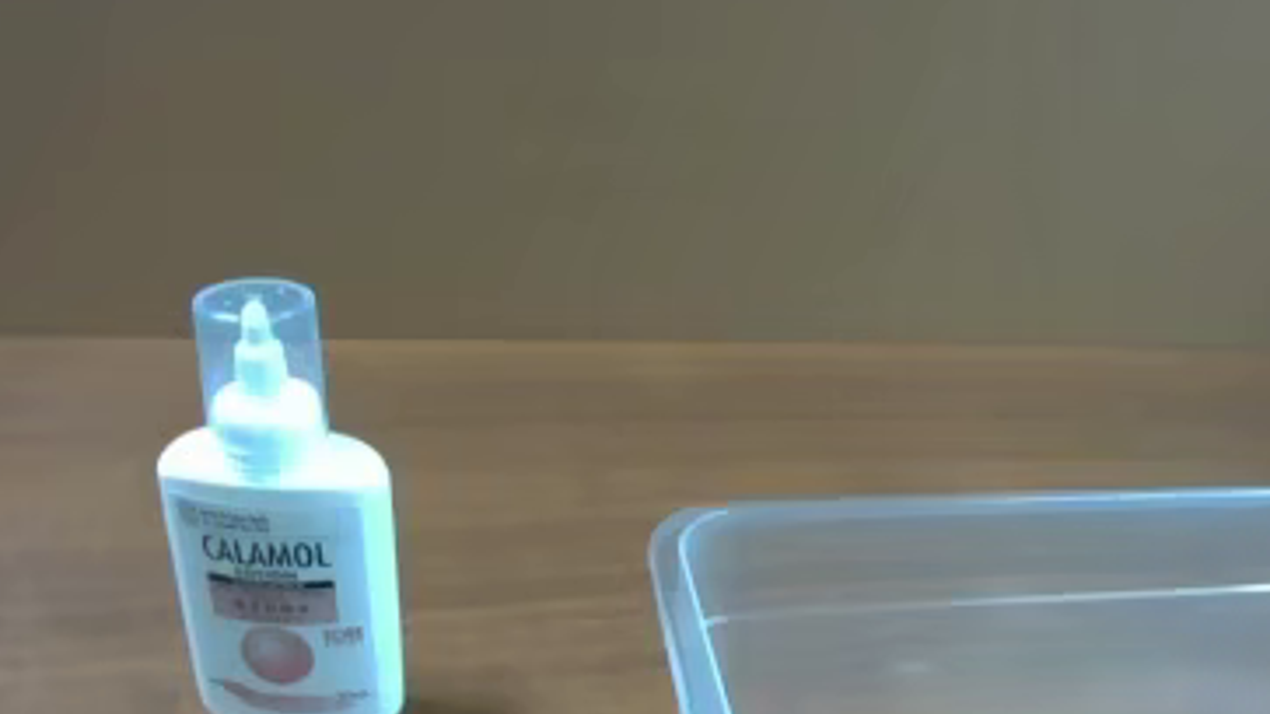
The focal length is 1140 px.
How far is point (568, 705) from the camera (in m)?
0.37
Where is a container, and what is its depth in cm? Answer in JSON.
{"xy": [1033, 694], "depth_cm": 34.8}
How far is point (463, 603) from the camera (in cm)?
41.2
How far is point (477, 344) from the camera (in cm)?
61.3
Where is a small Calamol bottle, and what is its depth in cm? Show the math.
Position in the image: (274, 484)
Endpoints: (170, 529), (388, 495)
Size in the image = sqrt((388 - 170)^2 + (529 - 495)^2) = 221 px
Actual size ≈ 6.0 cm
Distance from the camera = focal length * actual size / size in the image = 1140 * 6.0 / 221 = 31.0 cm
